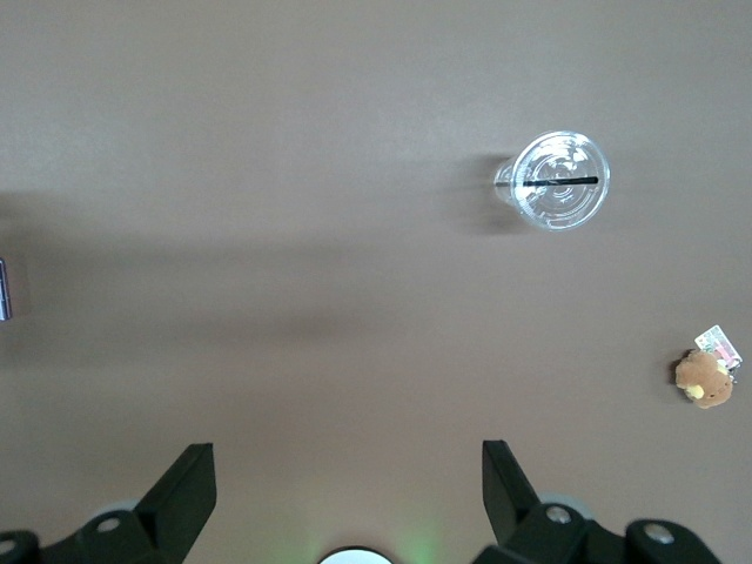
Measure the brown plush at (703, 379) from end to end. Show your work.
Physical size: about 7.8 cm
Endpoints: (683, 359), (725, 401)
Size in pixels = sqrt((725 - 683)^2 + (401 - 359)^2) = 59 px
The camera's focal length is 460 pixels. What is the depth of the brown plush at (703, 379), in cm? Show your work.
Depth = focal length * physical size / size in pixels = 460 * 7.8 / 59 = 60.8 cm
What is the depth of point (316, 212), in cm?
59.7
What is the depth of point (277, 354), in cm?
64.2
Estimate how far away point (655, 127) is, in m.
0.570
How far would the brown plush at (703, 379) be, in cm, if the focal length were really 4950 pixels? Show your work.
Depth = focal length * physical size / size in pixels = 4950 * 7.8 / 59 = 654.4 cm
